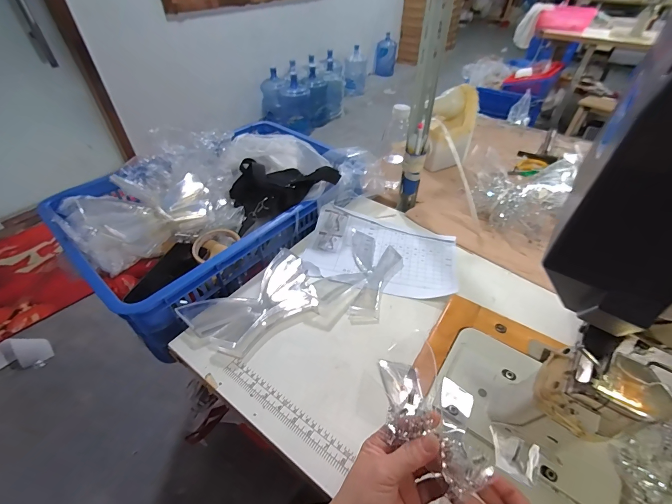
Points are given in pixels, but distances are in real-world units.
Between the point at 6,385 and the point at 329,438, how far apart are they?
1.358 m

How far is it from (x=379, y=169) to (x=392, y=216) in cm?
12.4

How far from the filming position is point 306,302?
53.5 centimetres

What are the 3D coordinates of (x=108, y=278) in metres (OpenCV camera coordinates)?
(-0.386, 0.045, 0.537)

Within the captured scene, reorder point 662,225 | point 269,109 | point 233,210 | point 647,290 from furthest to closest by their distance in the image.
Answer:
point 269,109 > point 233,210 > point 647,290 > point 662,225

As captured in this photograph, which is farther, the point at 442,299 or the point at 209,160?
the point at 209,160

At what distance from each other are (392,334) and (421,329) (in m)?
0.049

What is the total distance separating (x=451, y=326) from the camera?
19.15 inches

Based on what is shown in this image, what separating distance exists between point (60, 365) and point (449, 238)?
1.429 meters

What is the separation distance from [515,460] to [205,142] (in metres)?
0.713

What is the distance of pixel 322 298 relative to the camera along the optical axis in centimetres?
53.3

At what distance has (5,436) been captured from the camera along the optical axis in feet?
3.301

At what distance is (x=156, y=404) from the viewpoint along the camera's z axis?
1.064 metres

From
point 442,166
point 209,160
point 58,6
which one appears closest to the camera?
point 209,160

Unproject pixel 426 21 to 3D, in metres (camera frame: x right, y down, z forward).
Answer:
(0.150, -0.380, 0.521)

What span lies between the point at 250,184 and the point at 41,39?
1.522 m

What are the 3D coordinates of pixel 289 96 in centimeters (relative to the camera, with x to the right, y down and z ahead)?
(-33.5, -110.9, 226.3)

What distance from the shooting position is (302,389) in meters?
0.433

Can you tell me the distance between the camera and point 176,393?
107.8 cm

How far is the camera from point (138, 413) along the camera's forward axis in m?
1.053

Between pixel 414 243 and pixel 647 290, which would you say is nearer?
pixel 647 290

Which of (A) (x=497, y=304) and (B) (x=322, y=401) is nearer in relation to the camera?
(B) (x=322, y=401)

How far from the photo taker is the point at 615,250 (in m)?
0.159
